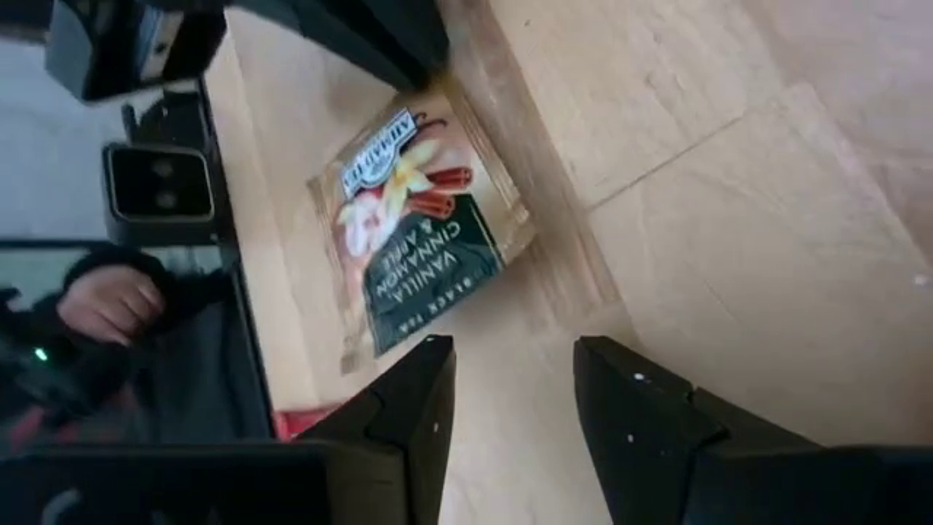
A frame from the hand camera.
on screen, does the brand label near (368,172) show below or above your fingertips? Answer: The brand label near (368,172) appears above the fingertips in the 2D image.
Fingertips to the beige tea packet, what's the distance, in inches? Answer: 1.9 in, roughly.
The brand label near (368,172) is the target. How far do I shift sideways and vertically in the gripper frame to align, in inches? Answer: Shift 1.7 in left and 1.1 in up.
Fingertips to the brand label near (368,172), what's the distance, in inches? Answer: 3.2 in, roughly.
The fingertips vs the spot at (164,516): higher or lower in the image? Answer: In the image, the fingertips appear higher than the spot at (164,516).
